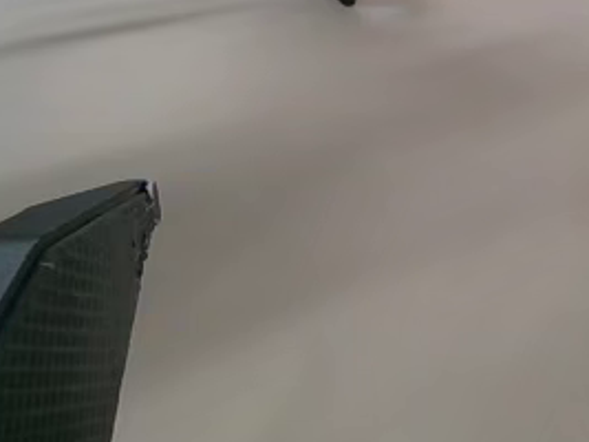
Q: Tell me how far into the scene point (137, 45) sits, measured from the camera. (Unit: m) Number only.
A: 0.434
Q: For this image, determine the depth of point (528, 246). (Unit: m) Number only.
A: 0.304
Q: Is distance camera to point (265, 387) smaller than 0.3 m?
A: Yes
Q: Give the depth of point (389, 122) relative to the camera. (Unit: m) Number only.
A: 0.376
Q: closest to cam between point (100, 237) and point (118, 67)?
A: point (100, 237)
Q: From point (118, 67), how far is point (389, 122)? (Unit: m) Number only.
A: 0.131
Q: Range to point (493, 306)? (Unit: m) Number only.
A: 0.276
